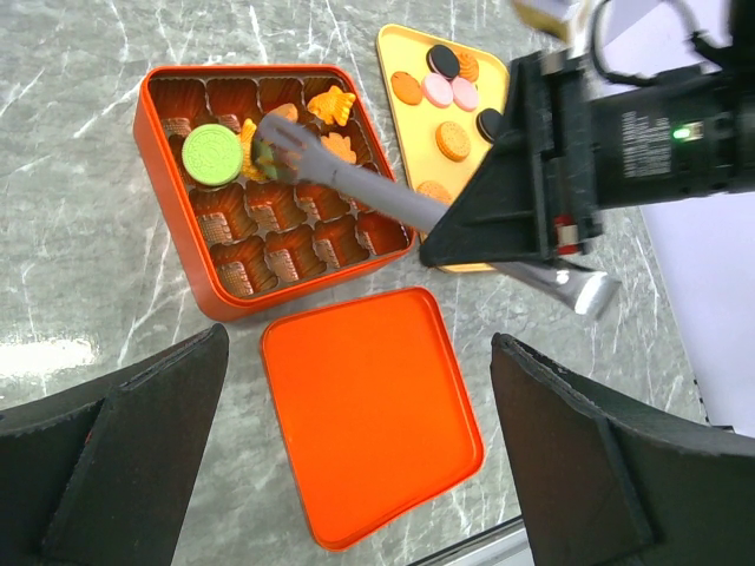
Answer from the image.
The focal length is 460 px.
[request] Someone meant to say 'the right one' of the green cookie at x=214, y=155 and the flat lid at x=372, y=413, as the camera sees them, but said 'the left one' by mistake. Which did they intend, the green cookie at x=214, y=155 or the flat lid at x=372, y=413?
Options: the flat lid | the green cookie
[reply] the flat lid
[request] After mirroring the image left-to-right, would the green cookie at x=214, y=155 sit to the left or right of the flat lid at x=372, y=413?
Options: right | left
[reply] right
